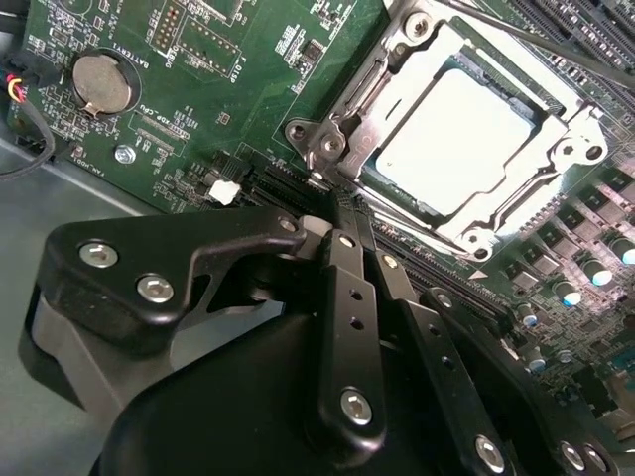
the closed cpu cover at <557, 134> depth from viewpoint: 13.5 centimeters.
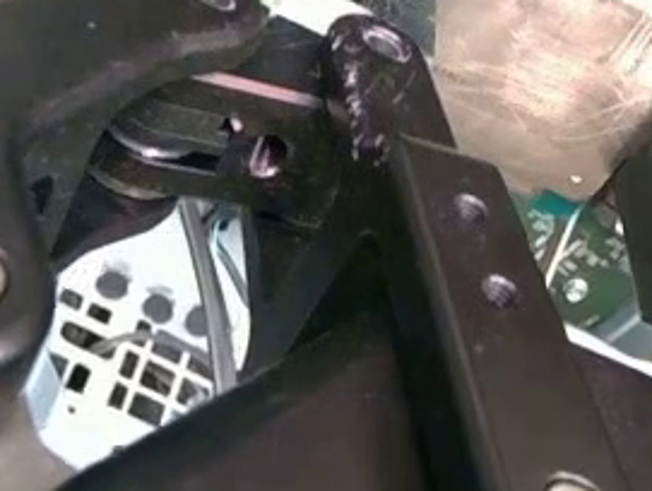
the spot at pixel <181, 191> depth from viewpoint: 10.6 centimeters.
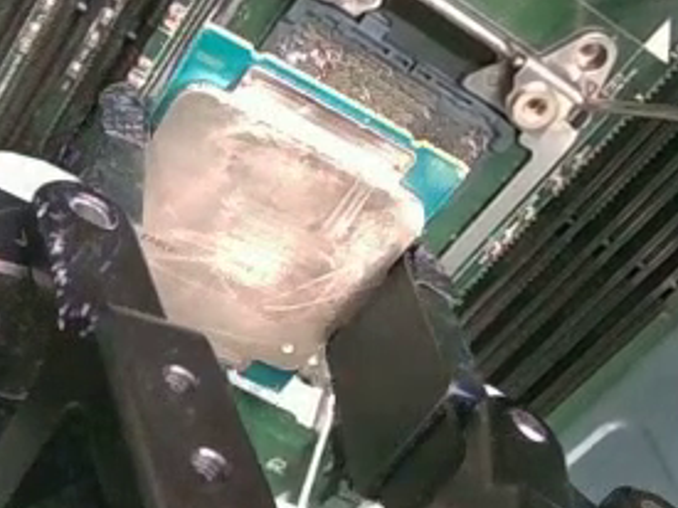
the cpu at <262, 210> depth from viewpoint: 14.2 centimeters.
